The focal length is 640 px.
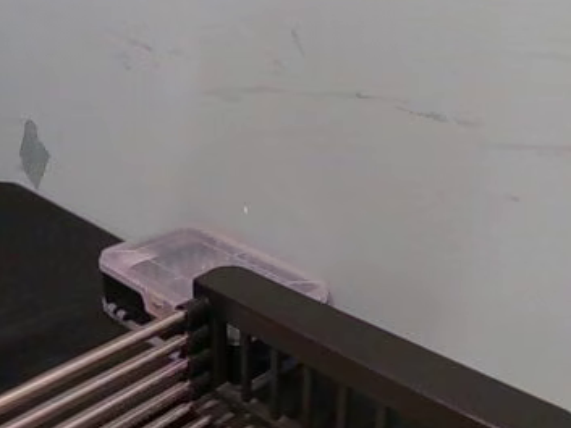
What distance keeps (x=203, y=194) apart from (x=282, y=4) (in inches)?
6.90

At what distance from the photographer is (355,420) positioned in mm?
333

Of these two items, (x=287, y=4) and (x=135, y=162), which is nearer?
(x=287, y=4)

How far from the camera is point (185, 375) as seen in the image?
1.208 ft

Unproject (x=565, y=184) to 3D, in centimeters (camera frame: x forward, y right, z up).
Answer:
(30.9, 13.7, 1.4)

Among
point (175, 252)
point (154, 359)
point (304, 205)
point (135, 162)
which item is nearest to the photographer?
point (154, 359)

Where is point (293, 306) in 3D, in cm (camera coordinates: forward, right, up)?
(34.0, 0.4, -5.0)

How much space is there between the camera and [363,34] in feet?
1.23

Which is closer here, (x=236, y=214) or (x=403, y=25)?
(x=403, y=25)

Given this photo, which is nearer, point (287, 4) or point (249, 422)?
point (249, 422)

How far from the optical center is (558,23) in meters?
0.29

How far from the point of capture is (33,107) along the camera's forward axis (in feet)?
2.29

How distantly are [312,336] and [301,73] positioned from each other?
0.18 meters

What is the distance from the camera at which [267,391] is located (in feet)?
1.22

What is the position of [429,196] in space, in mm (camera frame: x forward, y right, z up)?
(369, 83, 10)

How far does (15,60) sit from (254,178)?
1.221 ft

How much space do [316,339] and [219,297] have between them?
68 millimetres

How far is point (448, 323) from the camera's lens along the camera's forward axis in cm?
38.2

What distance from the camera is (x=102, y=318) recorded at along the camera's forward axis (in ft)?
1.60

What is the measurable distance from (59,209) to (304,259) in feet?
1.17

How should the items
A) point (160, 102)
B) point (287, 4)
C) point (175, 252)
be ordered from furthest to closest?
1. point (160, 102)
2. point (175, 252)
3. point (287, 4)

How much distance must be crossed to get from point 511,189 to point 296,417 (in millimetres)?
171

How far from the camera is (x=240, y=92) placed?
0.46 m
